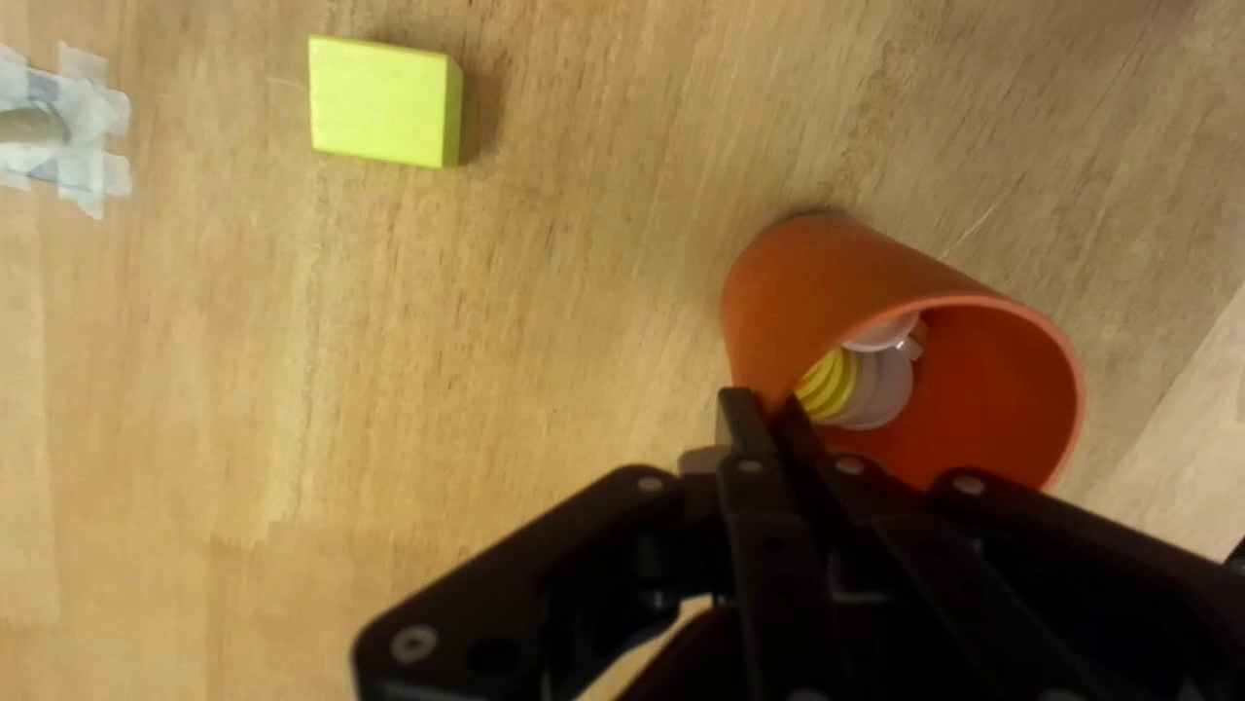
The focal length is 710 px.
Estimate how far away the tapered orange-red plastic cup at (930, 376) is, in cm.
18.5
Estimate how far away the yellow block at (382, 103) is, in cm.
17.4
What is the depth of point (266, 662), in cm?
30.3
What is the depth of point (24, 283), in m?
0.229
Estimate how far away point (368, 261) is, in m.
0.230
